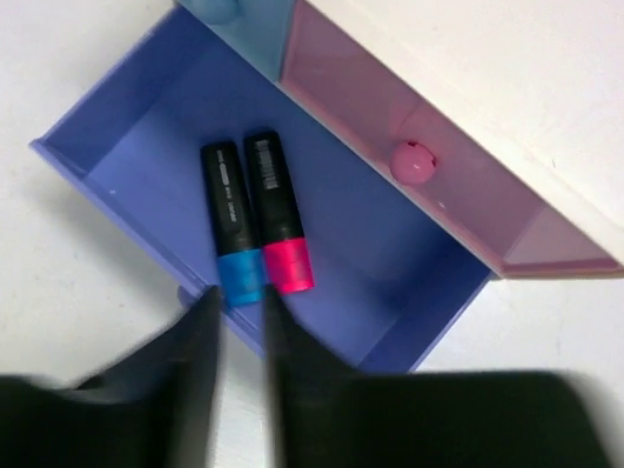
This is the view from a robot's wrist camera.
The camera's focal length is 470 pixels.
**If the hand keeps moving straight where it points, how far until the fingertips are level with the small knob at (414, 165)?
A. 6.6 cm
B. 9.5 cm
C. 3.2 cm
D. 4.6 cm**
A

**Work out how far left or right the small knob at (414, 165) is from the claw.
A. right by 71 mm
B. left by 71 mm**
A

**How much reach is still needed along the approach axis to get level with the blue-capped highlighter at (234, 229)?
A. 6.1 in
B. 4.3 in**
B

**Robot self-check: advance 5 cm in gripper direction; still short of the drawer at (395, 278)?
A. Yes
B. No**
A

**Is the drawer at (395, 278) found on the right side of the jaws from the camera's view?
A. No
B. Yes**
B

